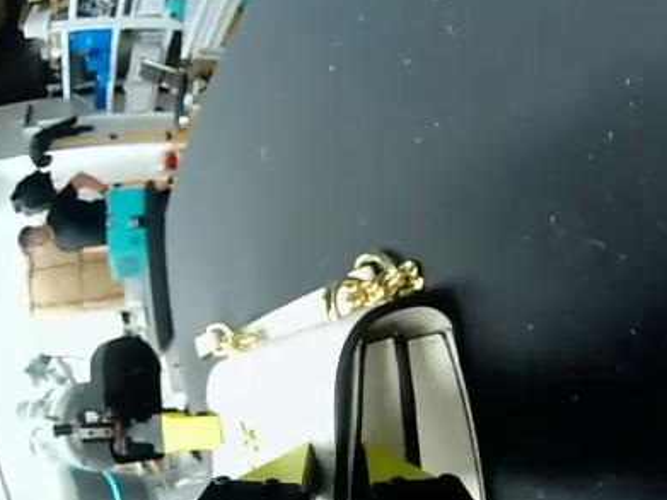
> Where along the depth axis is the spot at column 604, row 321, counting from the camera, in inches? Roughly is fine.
The camera is 3 in from the spot at column 604, row 321.
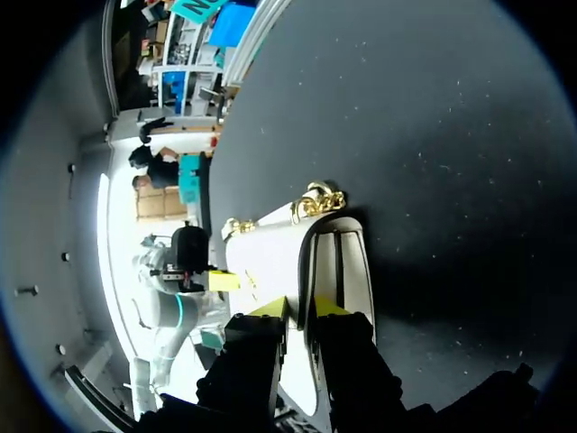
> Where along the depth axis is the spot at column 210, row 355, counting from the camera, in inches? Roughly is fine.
The camera is 92 in from the spot at column 210, row 355.
